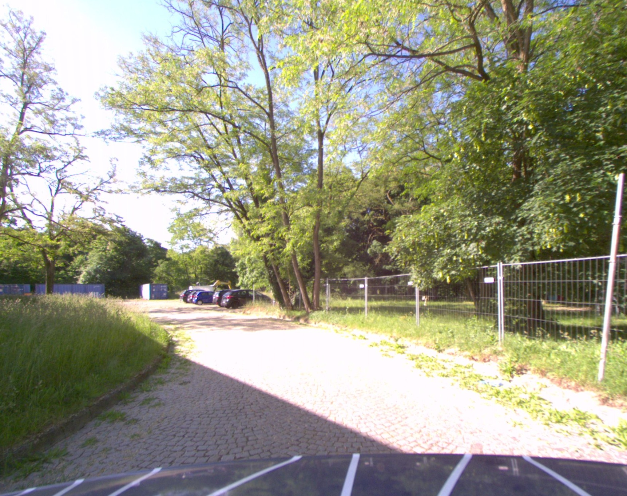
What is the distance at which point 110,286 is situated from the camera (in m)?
64.5

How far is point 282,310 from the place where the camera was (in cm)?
1984

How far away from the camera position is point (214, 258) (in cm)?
7293

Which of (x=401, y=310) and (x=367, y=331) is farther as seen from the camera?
(x=401, y=310)

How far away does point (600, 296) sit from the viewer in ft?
20.5

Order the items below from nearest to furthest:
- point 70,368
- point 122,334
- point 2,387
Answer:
point 2,387 → point 70,368 → point 122,334

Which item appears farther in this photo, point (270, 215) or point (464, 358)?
point (270, 215)

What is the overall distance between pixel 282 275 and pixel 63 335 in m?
13.5

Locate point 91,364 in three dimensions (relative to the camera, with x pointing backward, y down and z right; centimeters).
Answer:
(-613, 205, -379)

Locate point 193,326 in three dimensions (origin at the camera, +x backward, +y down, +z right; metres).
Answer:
(-16.78, 3.89, -5.70)

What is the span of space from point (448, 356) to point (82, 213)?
29329 mm

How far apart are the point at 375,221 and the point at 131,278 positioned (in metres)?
49.0

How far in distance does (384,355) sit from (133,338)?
6.12m

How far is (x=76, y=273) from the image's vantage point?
68.4 m

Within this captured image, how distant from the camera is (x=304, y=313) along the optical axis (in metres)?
17.3

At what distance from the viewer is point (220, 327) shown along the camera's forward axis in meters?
15.9

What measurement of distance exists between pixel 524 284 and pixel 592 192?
3211mm

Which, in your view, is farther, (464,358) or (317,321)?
(317,321)

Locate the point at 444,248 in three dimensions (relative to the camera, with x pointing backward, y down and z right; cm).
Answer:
(-810, 2, 336)

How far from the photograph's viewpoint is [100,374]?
6030 mm

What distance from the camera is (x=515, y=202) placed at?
7.26 meters

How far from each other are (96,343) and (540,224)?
8.20m

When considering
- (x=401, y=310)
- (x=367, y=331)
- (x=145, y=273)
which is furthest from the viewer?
(x=145, y=273)
